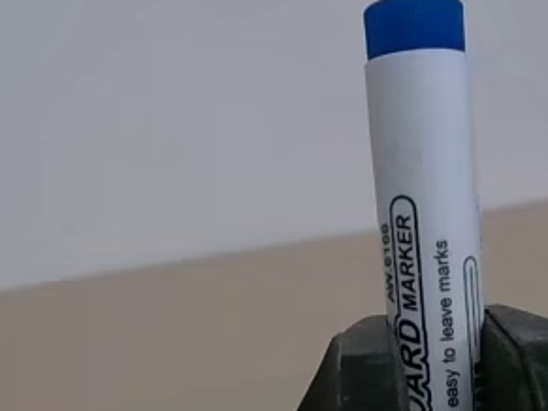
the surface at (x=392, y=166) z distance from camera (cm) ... 9.1
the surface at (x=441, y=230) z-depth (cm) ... 8.9
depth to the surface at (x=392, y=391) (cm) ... 7.3
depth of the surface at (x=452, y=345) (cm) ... 8.7
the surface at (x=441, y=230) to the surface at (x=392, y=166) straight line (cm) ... 1.0
